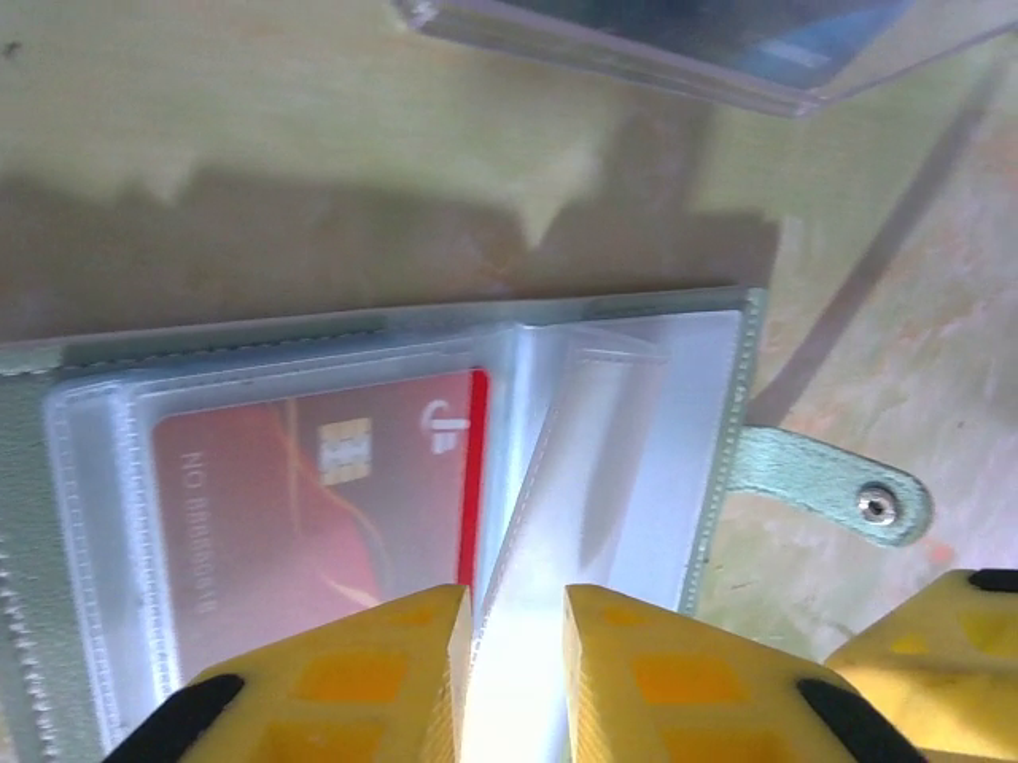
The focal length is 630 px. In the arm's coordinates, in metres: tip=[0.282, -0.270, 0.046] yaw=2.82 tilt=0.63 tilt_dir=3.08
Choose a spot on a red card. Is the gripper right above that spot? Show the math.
Red card: pixel (312, 509)
Spot straight below the gripper: (435, 501)
Offset right in the picture ≈ -0.022 m
Offset up in the picture ≈ 0.006 m
Picture right, in the arm's axes = (cos(yaw), sin(yaw)) = (cos(2.82), sin(2.82)) = (-0.949, 0.316)
Picture up, in the arm's axes = (-sin(yaw), cos(yaw)) = (-0.316, -0.949)
Move = offset right · picture right + offset up · picture up = -0.022 · (-0.949, 0.316) + 0.006 · (-0.316, -0.949) = (0.019, -0.013) m
Target = tip + move = (0.282, -0.270) + (0.019, -0.013) = (0.301, -0.283) m
Distance to move = √(0.019² + (-0.013)²) = 0.023 m
Lined up (within 0.02 m)? 0.023 ≥ 0.02, so no
